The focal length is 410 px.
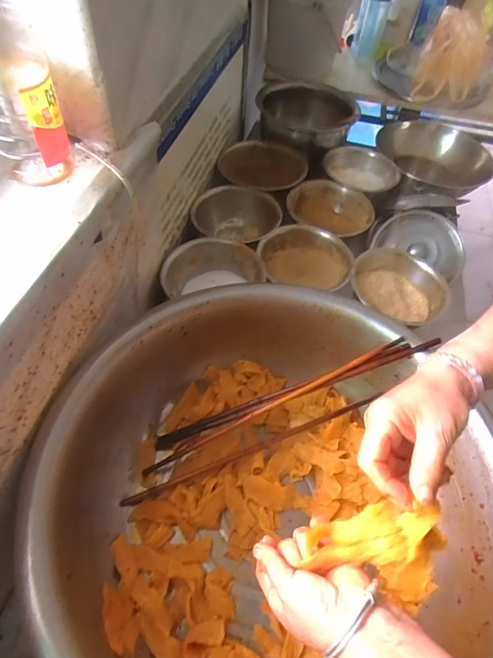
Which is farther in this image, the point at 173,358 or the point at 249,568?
the point at 173,358

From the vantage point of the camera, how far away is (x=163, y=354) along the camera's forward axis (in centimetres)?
60.0

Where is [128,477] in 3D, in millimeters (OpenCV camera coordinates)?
(-172, 216, 591)

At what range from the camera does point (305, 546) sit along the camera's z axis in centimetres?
34.9

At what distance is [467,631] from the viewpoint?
42.4cm

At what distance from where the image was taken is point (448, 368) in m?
0.342

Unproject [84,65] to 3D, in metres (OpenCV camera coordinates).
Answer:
(-0.173, -0.281, 0.432)

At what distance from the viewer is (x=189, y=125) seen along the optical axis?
28.38 inches

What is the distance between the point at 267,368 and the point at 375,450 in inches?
15.59

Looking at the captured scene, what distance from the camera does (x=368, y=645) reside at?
29.6 centimetres

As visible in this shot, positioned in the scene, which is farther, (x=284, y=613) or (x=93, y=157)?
(x=93, y=157)

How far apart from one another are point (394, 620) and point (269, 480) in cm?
28.5

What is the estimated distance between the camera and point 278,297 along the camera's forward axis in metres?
0.611

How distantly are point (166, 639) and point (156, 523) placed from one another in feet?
0.417

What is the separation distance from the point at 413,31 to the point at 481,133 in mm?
379

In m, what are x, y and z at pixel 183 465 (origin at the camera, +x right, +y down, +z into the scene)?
(-0.093, 0.201, 0.595)

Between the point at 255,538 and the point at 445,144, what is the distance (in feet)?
3.687

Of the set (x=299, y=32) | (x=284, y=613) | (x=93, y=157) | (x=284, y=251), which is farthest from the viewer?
(x=299, y=32)

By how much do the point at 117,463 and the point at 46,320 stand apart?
26.0 cm

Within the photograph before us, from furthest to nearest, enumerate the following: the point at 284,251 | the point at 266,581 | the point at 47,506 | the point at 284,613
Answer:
the point at 284,251
the point at 47,506
the point at 266,581
the point at 284,613

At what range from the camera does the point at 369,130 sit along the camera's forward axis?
4.349ft

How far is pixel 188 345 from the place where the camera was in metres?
0.616

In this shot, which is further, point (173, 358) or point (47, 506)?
point (173, 358)
